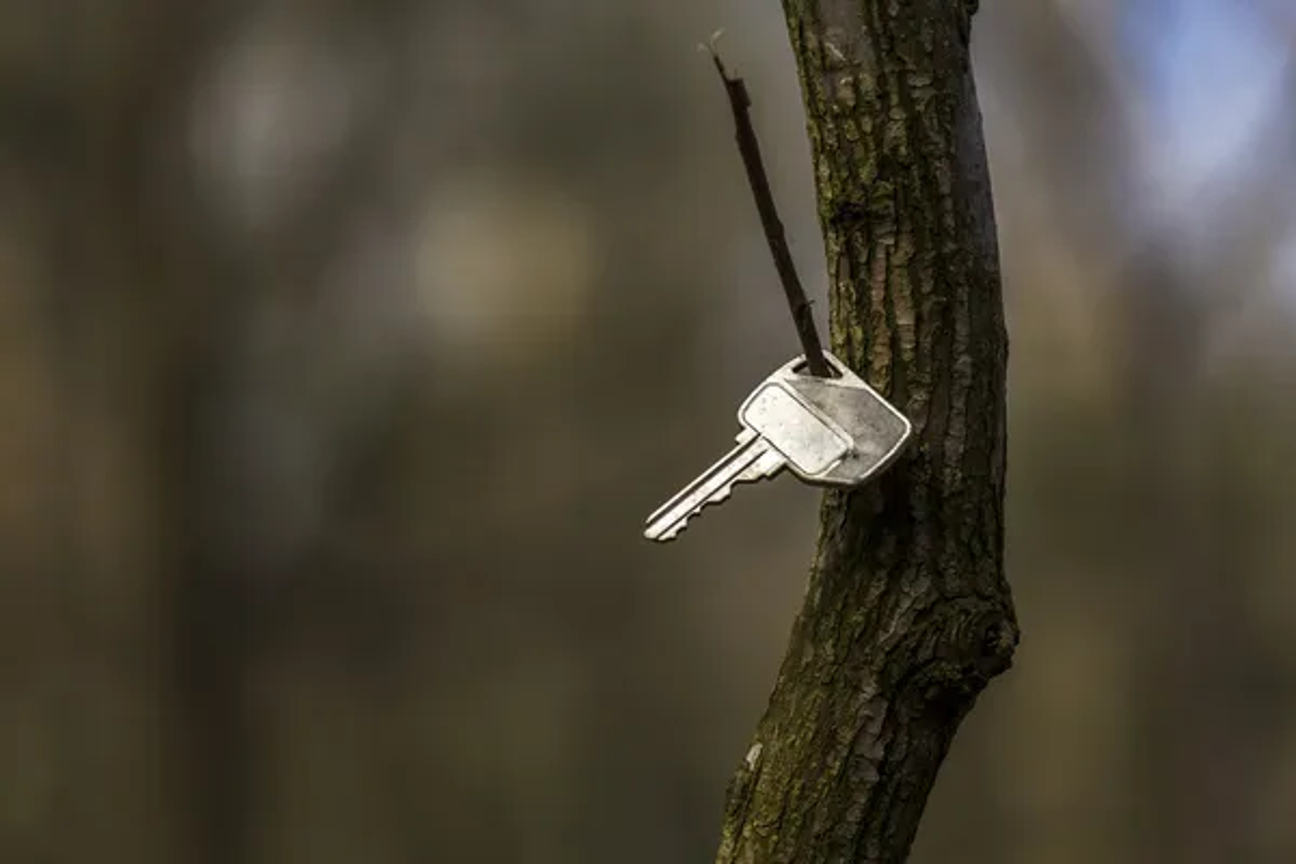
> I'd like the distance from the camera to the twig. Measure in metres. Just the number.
0.388
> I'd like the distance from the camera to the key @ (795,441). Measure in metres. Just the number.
0.405
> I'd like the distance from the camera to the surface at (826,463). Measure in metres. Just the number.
0.402
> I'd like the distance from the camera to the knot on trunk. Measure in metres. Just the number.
0.423
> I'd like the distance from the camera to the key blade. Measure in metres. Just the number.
0.411
